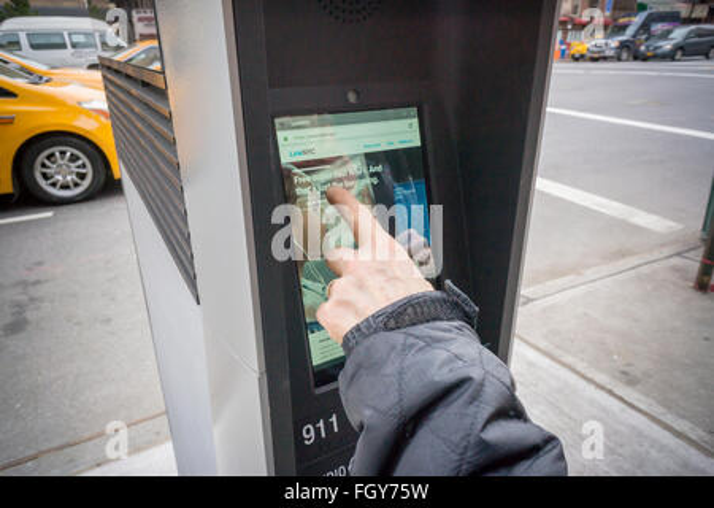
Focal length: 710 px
[request] From the camera's point of view, which is nearer: the perforated vent panel at (151,153) or the jacket cuff at (414,313)?
[reply] Of the perforated vent panel at (151,153) and the jacket cuff at (414,313), the shallower in depth is the jacket cuff.
[request] What depth would a depth sensor at the camera report for point (516,51)? Roughly is fine.
[reply] Seen from the camera, point (516,51) lies at a depth of 67 cm.
[request] the depth at the touchscreen display at (360,172)? Roughly is fine.
[reply] The distance between the lens and the touchscreen display at (360,172) is 68 cm.
[request] Give me the depth of point (410,235). Roughly is fine.
[reply] The camera is separated from point (410,235) by 71 cm.
[request] quick q: point (367,362) under 20 cm from the cam?
[reply] no
